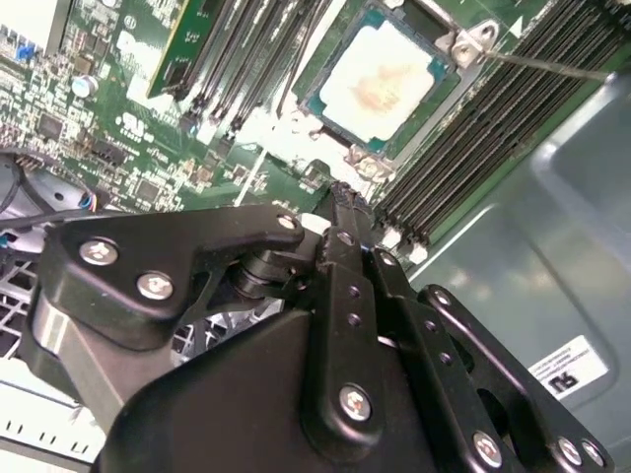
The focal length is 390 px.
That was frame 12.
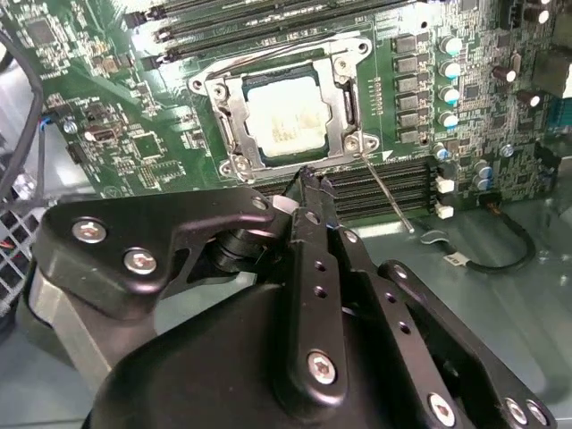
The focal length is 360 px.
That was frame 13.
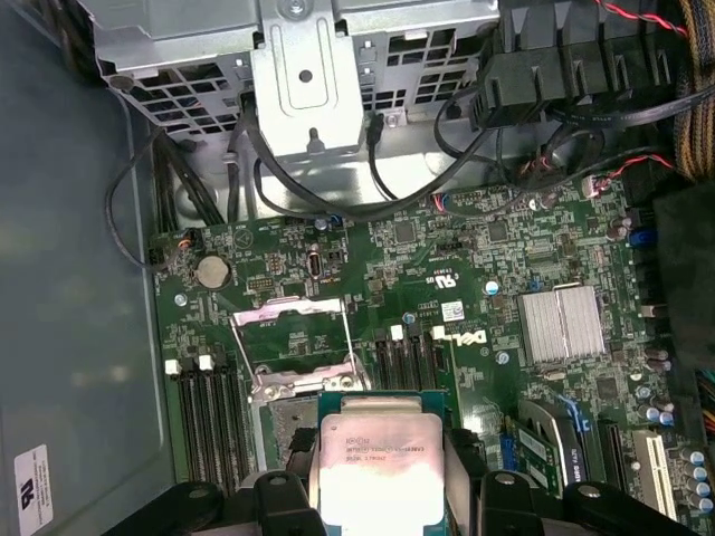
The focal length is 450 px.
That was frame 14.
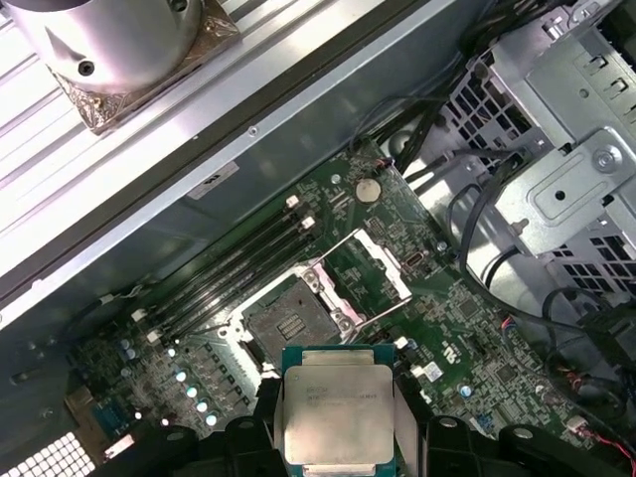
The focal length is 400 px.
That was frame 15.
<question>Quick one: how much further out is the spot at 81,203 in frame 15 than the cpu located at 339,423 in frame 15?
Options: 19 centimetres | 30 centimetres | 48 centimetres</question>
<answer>19 centimetres</answer>
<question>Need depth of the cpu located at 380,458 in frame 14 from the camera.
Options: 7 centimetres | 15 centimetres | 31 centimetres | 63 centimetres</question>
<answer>15 centimetres</answer>
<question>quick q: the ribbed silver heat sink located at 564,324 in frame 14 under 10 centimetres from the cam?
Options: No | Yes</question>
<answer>No</answer>
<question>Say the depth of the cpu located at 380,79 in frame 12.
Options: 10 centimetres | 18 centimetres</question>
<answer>18 centimetres</answer>
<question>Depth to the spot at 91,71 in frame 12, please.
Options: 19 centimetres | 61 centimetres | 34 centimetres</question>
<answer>19 centimetres</answer>
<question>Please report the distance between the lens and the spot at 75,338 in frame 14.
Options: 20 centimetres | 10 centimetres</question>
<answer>20 centimetres</answer>
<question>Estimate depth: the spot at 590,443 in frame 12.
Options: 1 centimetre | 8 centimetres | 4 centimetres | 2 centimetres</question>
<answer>8 centimetres</answer>
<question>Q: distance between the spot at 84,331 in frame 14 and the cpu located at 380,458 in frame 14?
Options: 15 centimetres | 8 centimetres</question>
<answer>15 centimetres</answer>
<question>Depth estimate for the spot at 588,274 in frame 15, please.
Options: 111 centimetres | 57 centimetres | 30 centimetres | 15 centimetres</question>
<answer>30 centimetres</answer>
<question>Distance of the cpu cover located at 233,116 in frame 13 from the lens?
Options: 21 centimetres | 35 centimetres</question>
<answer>21 centimetres</answer>
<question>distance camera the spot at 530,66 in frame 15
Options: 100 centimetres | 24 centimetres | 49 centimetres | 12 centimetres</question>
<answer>24 centimetres</answer>
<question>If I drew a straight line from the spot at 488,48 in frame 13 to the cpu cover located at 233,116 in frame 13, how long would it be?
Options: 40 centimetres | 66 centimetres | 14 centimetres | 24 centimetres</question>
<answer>14 centimetres</answer>
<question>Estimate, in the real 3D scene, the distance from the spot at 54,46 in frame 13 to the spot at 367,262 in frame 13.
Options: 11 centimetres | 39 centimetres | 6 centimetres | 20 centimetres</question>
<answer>20 centimetres</answer>
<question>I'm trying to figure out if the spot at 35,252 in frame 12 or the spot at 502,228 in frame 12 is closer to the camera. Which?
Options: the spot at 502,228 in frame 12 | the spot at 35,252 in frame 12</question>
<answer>the spot at 502,228 in frame 12</answer>
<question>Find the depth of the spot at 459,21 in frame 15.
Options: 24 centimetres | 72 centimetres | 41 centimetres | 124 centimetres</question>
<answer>24 centimetres</answer>
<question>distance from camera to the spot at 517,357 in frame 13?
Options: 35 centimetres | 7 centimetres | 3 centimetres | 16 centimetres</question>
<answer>16 centimetres</answer>
